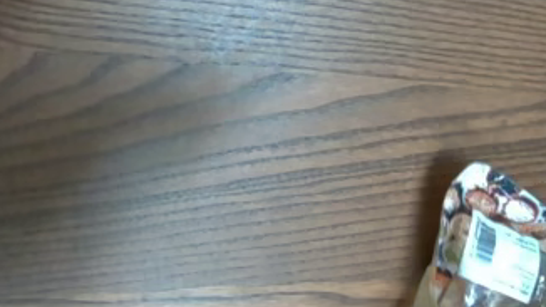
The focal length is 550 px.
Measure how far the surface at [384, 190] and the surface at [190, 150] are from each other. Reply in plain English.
They're about 114mm apart.
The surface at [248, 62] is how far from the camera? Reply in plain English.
Looks like 274mm.
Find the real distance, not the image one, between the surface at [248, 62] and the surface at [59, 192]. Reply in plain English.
My estimate is 110mm.
